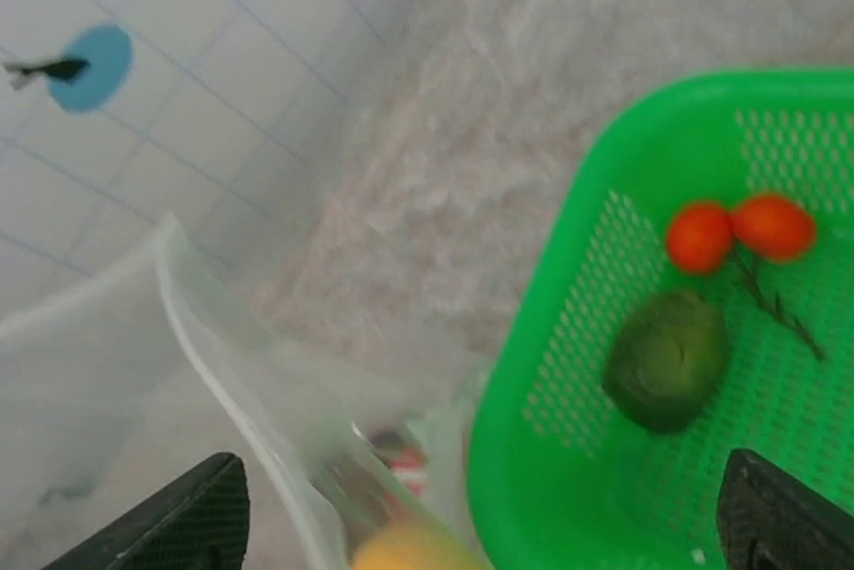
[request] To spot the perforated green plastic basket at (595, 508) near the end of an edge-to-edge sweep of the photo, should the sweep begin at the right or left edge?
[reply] Left.
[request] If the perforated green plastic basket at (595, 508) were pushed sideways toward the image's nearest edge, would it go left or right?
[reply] Right.
